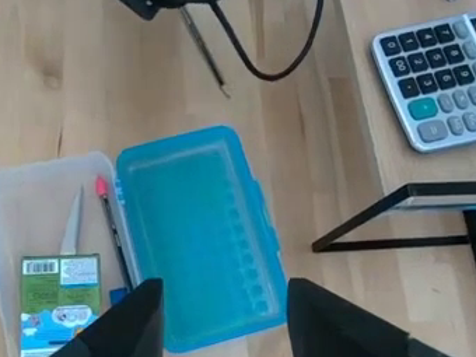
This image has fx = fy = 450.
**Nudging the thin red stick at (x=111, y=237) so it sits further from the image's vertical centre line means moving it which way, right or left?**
Left

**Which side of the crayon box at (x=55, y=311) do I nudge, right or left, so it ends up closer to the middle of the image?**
Left

